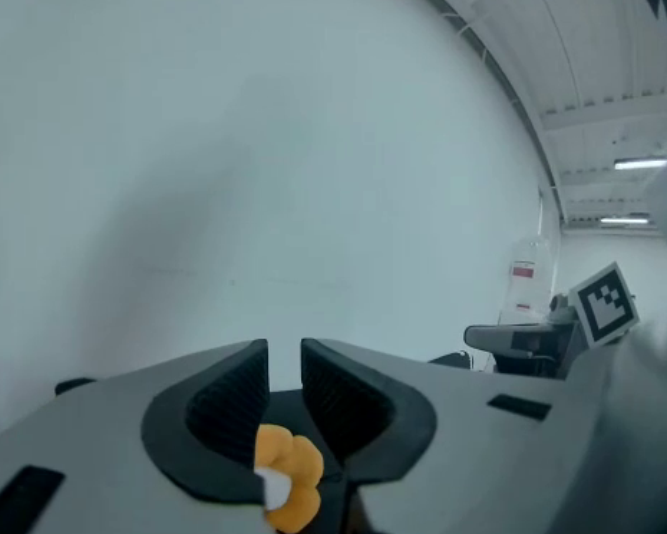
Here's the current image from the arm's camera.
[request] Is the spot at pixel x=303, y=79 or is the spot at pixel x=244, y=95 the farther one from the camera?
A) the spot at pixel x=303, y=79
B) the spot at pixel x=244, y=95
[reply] A) the spot at pixel x=303, y=79
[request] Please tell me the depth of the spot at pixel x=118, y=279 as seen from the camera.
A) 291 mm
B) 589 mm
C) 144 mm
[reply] A) 291 mm
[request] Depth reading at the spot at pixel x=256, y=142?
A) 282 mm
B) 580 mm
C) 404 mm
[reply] C) 404 mm
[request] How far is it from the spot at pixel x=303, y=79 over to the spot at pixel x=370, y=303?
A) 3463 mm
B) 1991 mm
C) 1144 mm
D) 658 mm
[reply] D) 658 mm
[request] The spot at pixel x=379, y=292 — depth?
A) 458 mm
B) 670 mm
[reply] B) 670 mm
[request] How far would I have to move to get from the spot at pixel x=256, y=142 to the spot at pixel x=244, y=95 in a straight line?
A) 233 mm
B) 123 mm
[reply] B) 123 mm
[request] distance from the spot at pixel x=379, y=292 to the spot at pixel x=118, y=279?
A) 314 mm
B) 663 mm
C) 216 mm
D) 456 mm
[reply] B) 663 mm
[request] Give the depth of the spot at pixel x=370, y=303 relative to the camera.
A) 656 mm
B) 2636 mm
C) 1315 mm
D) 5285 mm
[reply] A) 656 mm
